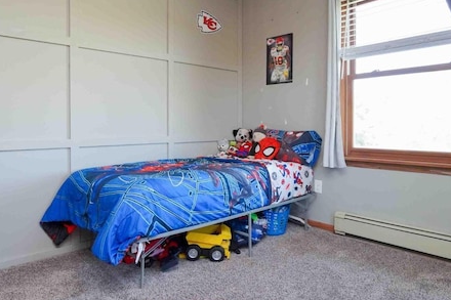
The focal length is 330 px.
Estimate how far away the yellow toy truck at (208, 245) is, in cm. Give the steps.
Edges: (185, 239), (231, 239)
Actual size: about 36.0 cm
Size in pixels = 231 - 185 = 46 px
Distance from the camera = focal length * actual size / size in pixels = 330 * 36.0 / 46 = 258.3 cm
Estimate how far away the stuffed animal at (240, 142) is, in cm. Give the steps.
Edges: (241, 128), (241, 157)
Actual size: about 32.4 cm
Size in pixels = 157 - 128 = 29 px
Distance from the camera = focal length * actual size / size in pixels = 330 * 32.4 / 29 = 368.7 cm
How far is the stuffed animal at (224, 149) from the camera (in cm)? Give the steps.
Edges: (224, 138), (224, 158)
Actual size: about 21.6 cm
Size in pixels = 158 - 138 = 20 px
Distance from the camera = focal length * actual size / size in pixels = 330 * 21.6 / 20 = 356.4 cm
